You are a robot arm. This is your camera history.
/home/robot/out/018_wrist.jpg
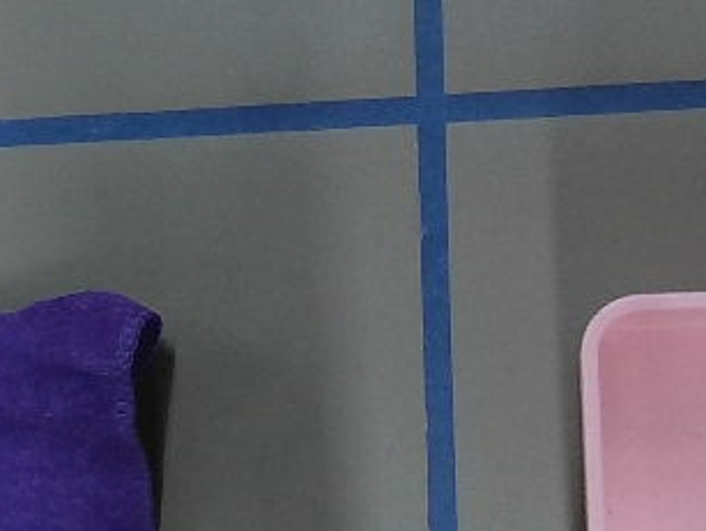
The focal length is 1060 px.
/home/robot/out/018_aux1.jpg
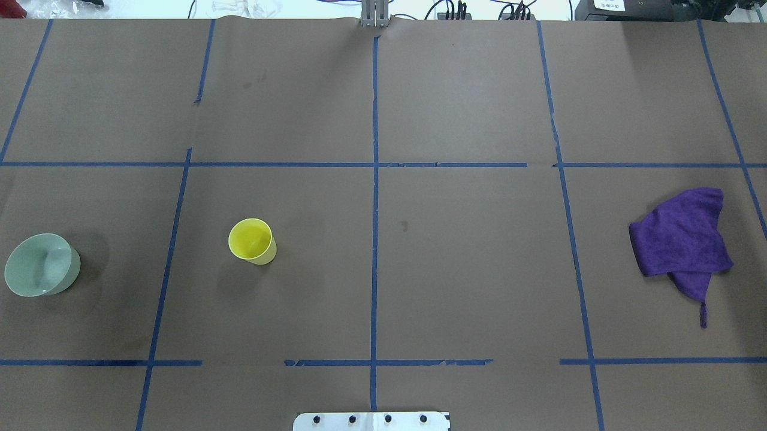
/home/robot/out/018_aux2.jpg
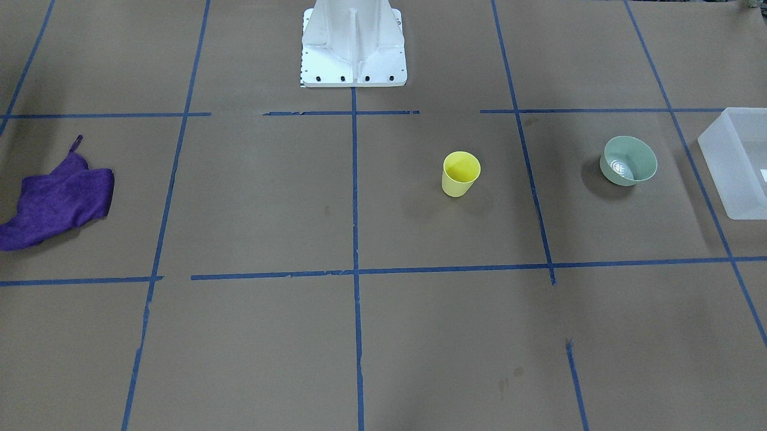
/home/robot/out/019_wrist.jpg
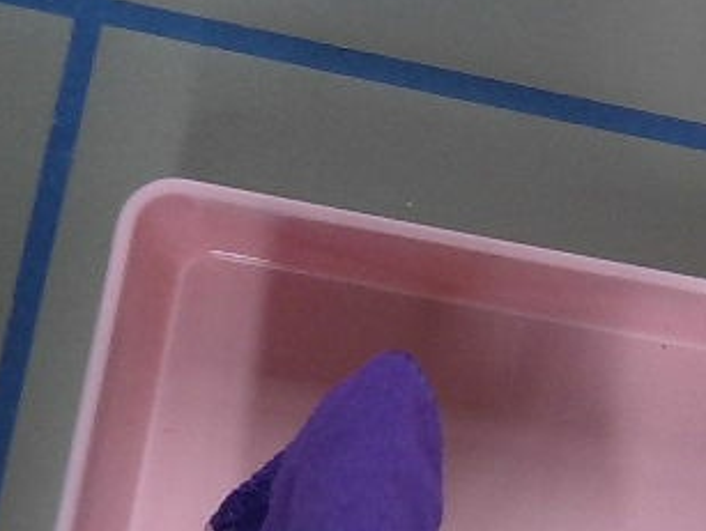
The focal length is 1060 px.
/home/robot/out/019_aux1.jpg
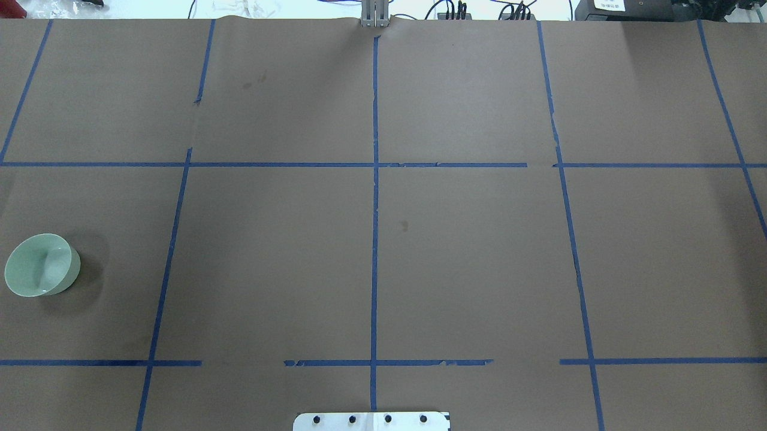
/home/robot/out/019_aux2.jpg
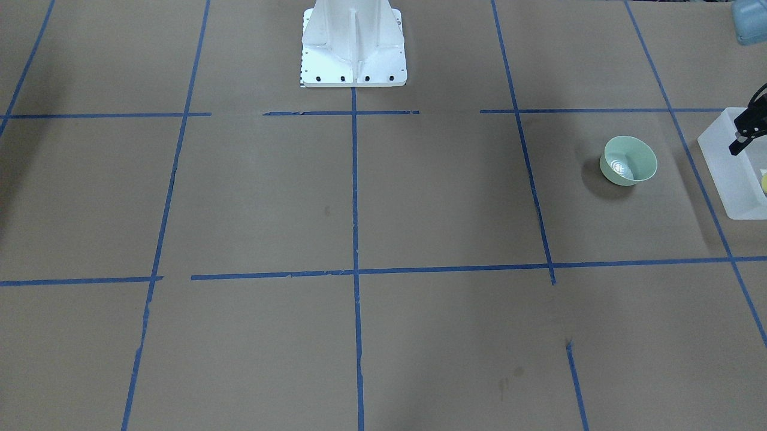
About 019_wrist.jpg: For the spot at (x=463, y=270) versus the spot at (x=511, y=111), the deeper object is the spot at (x=511, y=111).
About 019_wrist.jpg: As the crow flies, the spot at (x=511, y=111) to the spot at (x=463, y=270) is 4 in.
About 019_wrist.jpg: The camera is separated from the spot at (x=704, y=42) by 16 in.
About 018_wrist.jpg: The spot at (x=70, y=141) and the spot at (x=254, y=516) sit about 6 in from each other.
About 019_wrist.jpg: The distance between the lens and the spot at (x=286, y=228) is 12 in.
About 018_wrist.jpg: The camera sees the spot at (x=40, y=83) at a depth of 16 in.
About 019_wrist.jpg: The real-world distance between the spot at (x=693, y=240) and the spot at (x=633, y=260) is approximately 1 in.
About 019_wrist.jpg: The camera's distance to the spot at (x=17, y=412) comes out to 15 in.
